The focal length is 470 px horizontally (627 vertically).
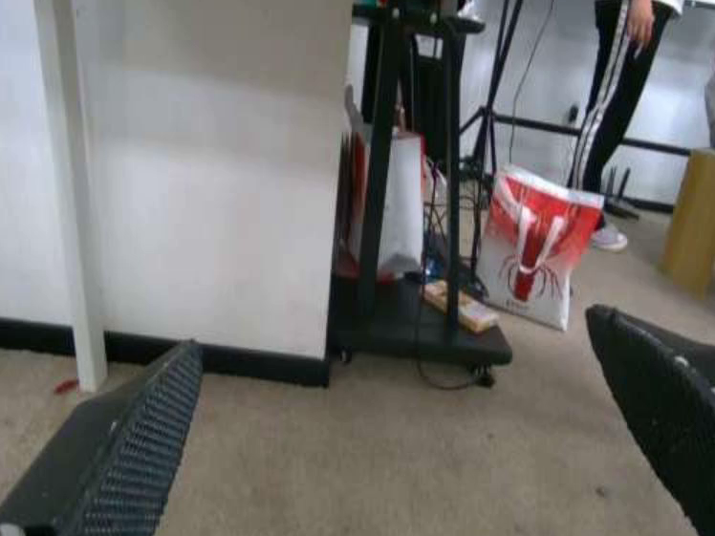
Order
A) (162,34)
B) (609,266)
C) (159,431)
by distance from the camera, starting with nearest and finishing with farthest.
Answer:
(159,431)
(162,34)
(609,266)

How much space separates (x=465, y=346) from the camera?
103.1 centimetres

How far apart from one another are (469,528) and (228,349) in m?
0.517

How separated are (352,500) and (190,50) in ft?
2.014

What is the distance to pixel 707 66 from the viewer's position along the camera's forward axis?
2.835 m

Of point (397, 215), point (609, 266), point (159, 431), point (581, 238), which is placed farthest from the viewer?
point (609, 266)

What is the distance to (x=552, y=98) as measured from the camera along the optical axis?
9.482ft

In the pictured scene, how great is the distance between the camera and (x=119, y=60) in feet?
2.570

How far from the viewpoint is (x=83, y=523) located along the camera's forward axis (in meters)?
0.067

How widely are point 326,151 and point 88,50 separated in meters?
0.413

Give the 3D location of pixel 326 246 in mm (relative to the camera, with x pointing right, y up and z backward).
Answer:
(-57, 30, -885)

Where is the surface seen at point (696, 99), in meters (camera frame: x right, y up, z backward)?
(2.070, 0.769, -2.888)

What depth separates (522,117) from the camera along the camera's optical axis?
115.02 inches

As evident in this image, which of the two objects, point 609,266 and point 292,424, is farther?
point 609,266

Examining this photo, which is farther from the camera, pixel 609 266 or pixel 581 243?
pixel 609 266

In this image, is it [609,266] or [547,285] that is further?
[609,266]

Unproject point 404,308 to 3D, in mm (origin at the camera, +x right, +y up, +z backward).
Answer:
(116, -75, -1127)

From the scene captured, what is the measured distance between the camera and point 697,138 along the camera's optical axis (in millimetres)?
2948

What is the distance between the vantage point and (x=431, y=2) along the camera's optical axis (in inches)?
36.34

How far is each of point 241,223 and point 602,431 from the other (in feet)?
2.664

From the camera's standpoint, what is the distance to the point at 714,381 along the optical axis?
0.267 ft

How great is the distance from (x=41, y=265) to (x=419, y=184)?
80.1 cm

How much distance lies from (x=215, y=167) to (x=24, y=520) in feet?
2.683
